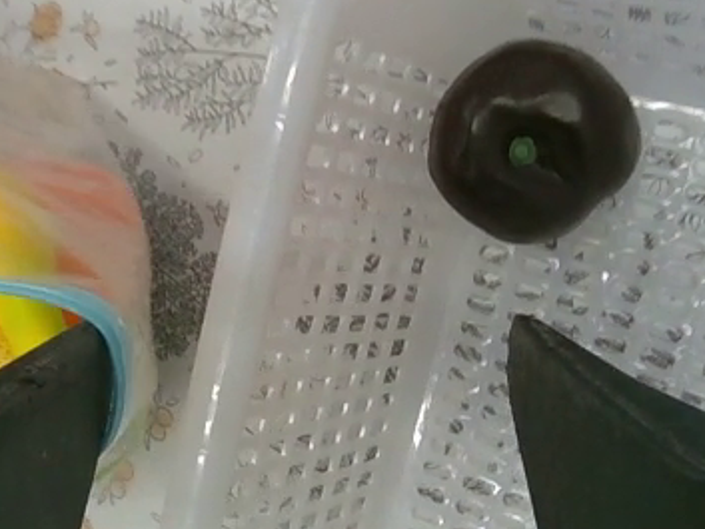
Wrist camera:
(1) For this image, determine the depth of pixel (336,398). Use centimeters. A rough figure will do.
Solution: 27
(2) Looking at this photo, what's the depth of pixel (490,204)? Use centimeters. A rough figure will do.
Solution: 24
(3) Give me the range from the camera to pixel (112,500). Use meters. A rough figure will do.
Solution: 0.37
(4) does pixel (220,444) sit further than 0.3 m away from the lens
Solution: No.
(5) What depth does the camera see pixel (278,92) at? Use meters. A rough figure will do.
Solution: 0.21
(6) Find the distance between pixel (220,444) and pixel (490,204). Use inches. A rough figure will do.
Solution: 4
